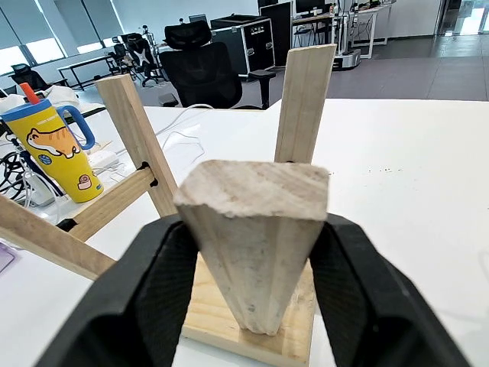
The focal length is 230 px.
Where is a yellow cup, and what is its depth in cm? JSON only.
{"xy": [55, 149], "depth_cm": 45.3}
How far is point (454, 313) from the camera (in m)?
0.227
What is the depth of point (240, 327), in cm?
20.9
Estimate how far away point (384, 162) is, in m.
0.436
